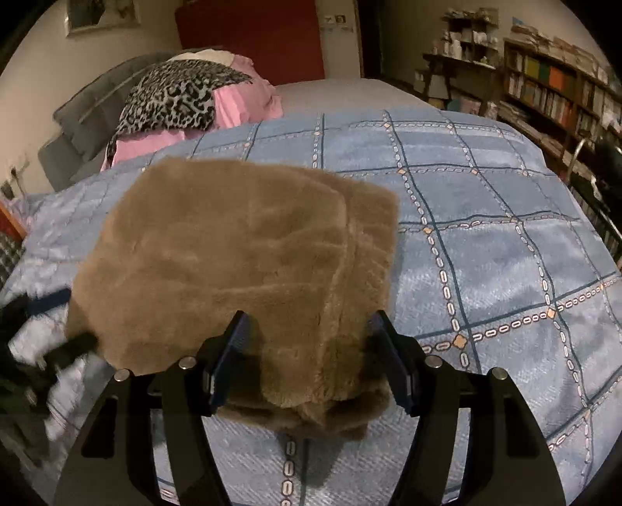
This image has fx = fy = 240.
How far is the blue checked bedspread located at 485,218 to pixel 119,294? Estimated: 36.9 cm.
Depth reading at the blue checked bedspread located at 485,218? I'd estimate 22.7 cm.
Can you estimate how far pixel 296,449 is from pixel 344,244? roughly 13.9 cm
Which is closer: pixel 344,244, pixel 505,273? Going with pixel 344,244.
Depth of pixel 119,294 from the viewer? Roughly 13.0 cm from the viewpoint.
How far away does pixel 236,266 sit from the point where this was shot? Roughly 13.3 cm from the viewpoint.
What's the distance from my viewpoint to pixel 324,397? Somewhere near 8.8 cm.
